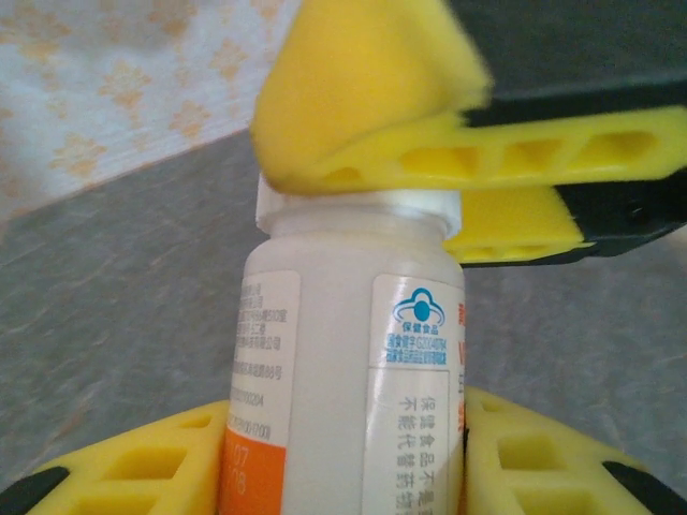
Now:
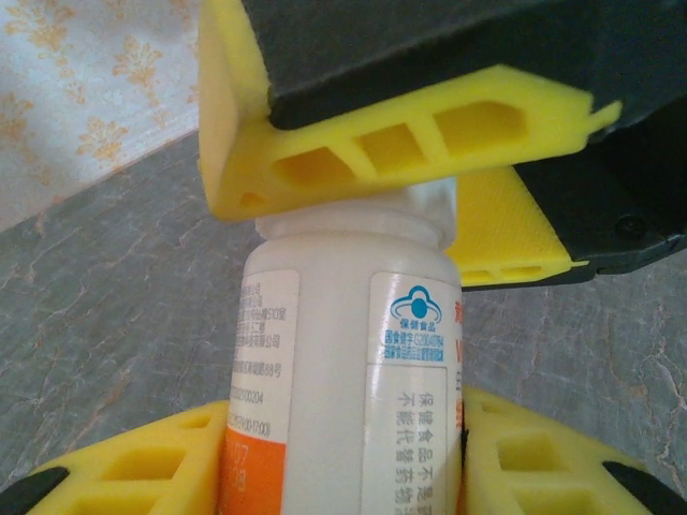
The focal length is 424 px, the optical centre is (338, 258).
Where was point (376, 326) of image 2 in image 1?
moved
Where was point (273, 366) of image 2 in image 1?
moved
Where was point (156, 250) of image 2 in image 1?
[126, 273]
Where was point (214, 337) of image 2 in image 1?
[183, 366]
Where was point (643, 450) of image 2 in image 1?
hidden
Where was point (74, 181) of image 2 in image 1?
[41, 195]
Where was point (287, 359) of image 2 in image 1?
moved
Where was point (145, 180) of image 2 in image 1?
[118, 201]
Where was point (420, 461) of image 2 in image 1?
moved
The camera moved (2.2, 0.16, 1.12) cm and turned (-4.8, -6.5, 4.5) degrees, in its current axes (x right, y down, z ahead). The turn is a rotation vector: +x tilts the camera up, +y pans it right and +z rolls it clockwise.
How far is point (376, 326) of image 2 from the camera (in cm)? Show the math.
Same point in image 1: it moved, so can't triangulate
Depth by eye ~ 6.5 cm
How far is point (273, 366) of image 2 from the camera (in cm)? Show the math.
Same point in image 1: it moved, so can't triangulate
Depth by eye ~ 6.7 cm
